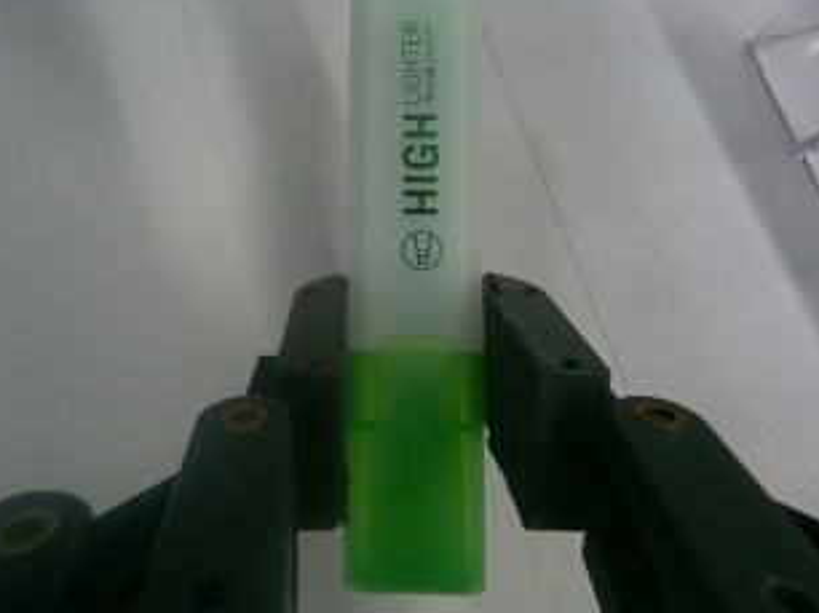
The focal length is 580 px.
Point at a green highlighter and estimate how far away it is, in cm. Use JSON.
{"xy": [416, 531], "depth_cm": 8.4}
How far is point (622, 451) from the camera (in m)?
0.066
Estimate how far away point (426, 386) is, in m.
0.087
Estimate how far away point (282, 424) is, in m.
0.069
